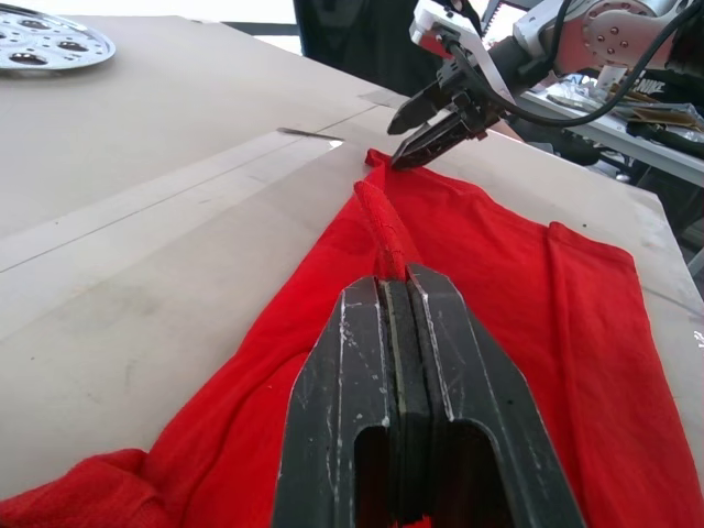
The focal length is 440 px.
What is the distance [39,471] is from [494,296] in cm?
23.9

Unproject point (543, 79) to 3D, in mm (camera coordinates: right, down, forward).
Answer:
(151, -145, 340)

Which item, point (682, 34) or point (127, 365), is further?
point (682, 34)

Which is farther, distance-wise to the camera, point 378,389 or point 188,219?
point 188,219

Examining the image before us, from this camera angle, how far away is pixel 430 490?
62mm

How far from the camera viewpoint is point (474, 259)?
12.05 inches

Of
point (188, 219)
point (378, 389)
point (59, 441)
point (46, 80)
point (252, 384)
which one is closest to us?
point (378, 389)

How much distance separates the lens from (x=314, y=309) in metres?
0.221

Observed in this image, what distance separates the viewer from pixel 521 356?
239mm

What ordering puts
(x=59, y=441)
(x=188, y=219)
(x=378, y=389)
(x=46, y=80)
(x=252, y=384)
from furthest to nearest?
1. (x=46, y=80)
2. (x=188, y=219)
3. (x=252, y=384)
4. (x=59, y=441)
5. (x=378, y=389)

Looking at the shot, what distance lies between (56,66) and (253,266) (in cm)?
31.2

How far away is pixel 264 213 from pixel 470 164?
274 mm

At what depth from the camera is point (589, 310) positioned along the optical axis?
0.284m

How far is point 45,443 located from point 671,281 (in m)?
0.442

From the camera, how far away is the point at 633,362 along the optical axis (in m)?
0.255

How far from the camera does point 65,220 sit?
0.236 m

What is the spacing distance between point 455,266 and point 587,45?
19.2 cm

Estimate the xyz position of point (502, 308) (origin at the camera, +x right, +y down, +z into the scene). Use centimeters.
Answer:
(9.2, 2.8, 26.7)

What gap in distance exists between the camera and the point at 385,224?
102 mm

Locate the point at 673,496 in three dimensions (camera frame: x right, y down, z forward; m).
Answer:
(0.138, 0.101, 0.185)

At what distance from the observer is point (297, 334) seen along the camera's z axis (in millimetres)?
204

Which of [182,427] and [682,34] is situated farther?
[682,34]

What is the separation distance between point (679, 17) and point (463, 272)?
0.218 meters
